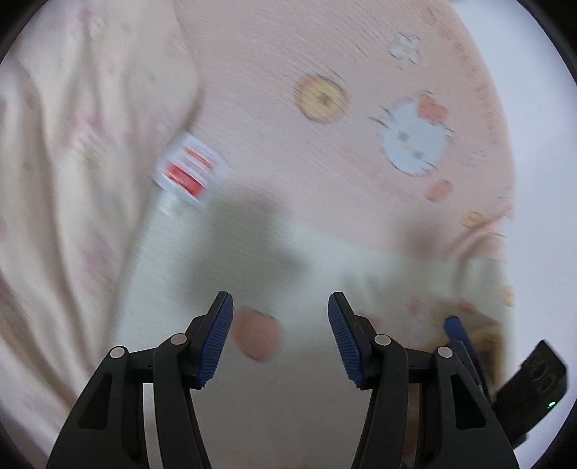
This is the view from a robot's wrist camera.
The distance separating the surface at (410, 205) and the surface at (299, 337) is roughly 39.8 cm.
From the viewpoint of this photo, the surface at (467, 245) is 48.1 cm away.
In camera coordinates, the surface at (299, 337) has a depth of 26.1 cm.
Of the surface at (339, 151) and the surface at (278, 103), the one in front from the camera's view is the surface at (278, 103).
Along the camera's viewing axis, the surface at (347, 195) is 37.8 cm out.
